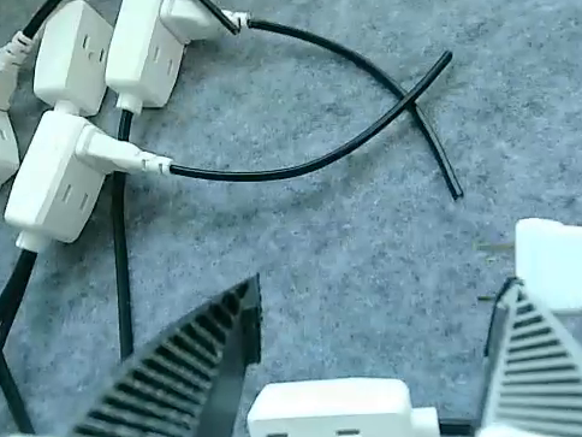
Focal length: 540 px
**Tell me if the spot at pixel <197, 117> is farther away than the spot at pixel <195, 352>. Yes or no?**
Yes.

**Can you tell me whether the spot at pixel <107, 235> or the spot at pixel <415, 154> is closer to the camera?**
The spot at pixel <415, 154>.

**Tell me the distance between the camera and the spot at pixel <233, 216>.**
21.8 centimeters.

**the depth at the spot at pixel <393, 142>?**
20.4 centimeters.

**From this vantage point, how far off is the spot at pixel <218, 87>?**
23.2 centimeters.

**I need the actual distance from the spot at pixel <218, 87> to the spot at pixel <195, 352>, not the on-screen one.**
15.7 centimeters.

